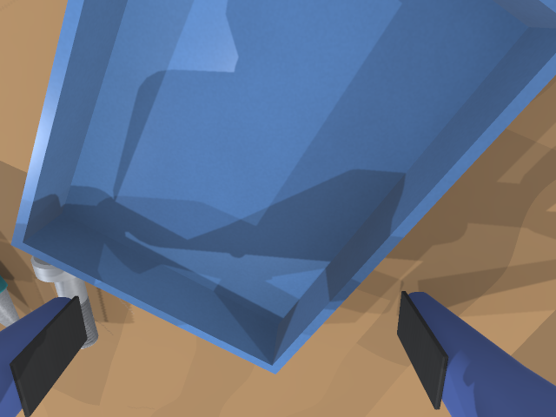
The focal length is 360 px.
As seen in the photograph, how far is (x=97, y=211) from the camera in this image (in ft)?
0.34

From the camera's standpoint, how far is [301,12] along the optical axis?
0.244 feet

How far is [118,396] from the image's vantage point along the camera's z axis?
0.15 metres

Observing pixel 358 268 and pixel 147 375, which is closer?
pixel 358 268

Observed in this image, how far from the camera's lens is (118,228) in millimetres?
105

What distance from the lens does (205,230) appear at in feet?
0.34

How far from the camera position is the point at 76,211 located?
0.10 metres

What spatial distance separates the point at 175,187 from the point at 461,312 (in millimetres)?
92

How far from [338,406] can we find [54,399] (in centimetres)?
12.1

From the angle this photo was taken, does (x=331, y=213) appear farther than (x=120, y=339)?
No

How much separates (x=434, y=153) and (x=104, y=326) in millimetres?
122

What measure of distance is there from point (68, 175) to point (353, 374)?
111mm

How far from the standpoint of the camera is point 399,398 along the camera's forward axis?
0.13 meters

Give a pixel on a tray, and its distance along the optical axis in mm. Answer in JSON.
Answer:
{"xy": [264, 148], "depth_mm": 89}

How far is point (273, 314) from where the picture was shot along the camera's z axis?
4.50 inches

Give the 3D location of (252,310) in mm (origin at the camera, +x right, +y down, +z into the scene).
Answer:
(-8, 32, 114)

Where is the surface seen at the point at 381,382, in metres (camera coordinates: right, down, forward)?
(0.037, 0.061, 0.127)
